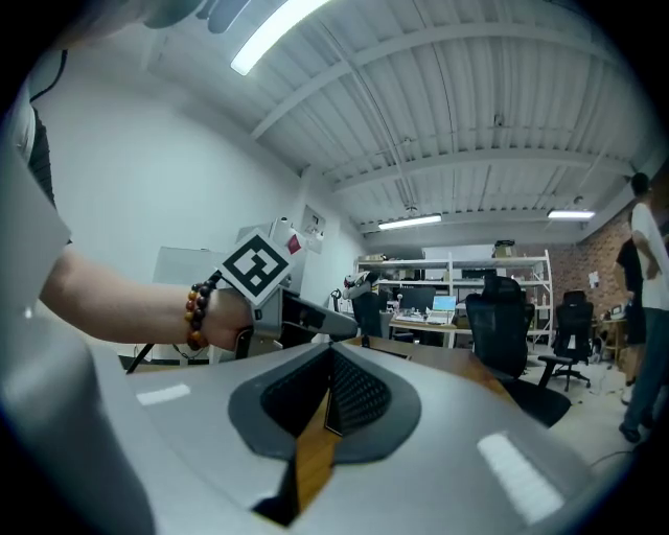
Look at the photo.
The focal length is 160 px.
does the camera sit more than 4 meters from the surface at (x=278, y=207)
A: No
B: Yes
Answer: A: No
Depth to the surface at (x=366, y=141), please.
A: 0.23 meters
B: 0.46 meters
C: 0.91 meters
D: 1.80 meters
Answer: D: 1.80 meters
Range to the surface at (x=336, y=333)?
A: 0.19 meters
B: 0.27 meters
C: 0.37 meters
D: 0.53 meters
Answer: A: 0.19 meters
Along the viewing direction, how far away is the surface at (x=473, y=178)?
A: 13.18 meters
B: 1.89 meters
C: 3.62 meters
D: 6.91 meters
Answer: B: 1.89 meters
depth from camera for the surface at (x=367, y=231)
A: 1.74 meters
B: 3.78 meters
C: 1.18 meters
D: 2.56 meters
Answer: B: 3.78 meters
